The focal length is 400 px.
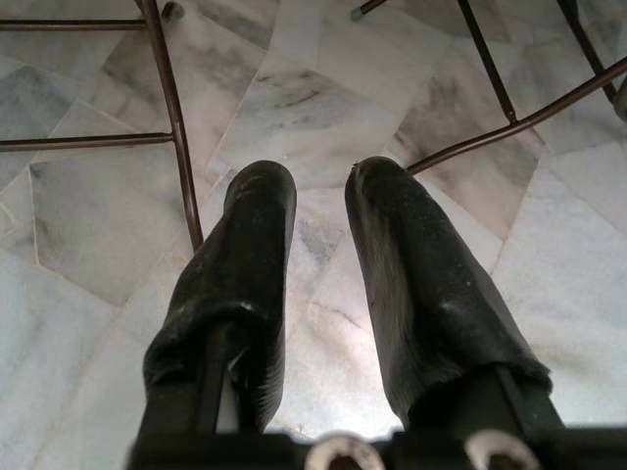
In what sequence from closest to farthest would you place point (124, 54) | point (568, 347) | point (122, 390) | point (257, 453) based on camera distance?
point (257, 453)
point (122, 390)
point (568, 347)
point (124, 54)

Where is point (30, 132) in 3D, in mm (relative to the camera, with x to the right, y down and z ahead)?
(-550, -194, 785)

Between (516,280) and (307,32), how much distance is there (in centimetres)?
72.4

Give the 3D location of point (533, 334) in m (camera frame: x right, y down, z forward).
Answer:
(0.429, 0.199, 0.740)

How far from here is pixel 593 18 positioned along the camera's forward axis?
3.326ft

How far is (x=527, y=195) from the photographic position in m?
0.850

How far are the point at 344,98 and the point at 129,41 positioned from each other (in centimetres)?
48.8

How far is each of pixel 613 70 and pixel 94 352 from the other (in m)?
0.943

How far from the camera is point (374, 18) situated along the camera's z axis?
96.5cm

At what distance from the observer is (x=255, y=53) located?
0.904 m

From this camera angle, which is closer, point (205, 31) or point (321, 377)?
point (321, 377)

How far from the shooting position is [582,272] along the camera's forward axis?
79.7 centimetres

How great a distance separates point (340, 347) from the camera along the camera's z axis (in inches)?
27.06

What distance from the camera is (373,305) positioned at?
0.097m

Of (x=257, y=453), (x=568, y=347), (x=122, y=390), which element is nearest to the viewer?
(x=257, y=453)

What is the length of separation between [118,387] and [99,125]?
51.3cm

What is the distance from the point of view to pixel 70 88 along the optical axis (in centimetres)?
82.8

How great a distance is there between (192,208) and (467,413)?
2.044 feet

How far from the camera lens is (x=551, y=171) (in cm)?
87.7

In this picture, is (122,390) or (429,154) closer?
(122,390)

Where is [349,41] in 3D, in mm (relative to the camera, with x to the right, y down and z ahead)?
(99, -449, 935)

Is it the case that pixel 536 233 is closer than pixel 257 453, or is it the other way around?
pixel 257 453

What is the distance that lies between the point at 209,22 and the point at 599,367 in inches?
43.22
